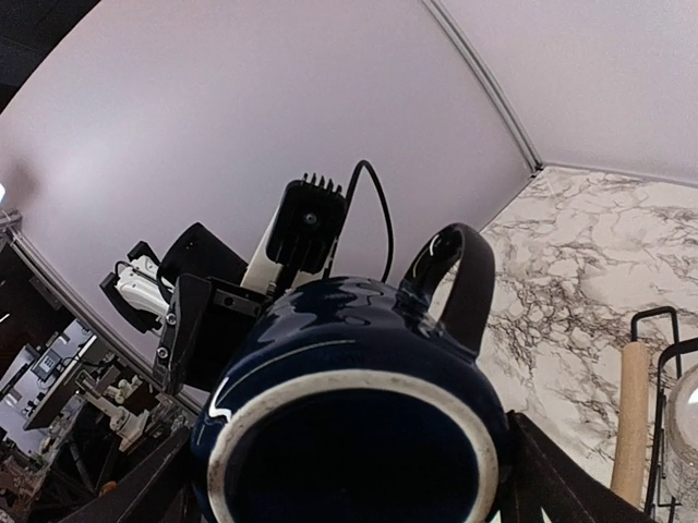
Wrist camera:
Is the mug seen at column 349, row 361 nearer the camera than pixel column 589, row 38 is? yep
Which is further off, pixel column 504, row 252 or pixel column 566, row 44? Tell me briefly. Pixel column 504, row 252.
Measure how far pixel column 557, row 294 and the mug seen at column 349, row 361 are from each other. Tell me briefly. About 53.7 centimetres, straight-line.
Camera-wise, pixel column 557, row 294 or pixel column 279, row 94, which is closer? Tell me briefly. Pixel column 557, row 294, by the look of it.
Which has the larger distance to the camera, pixel column 28, row 379 or pixel column 485, row 508? Tell me briefly. That's pixel column 28, row 379.
Find the distance between pixel column 28, row 379 and pixel column 589, row 38. Tell me briefly. It comes to 478.8 centimetres.
need distance pixel column 566, row 44 to pixel column 504, row 252
Tell me briefly. ~40.3 centimetres
In three-dimensional space, how far apart are pixel column 485, row 508 and pixel column 279, row 94? Tell me briefly. I'd say 74.4 centimetres.
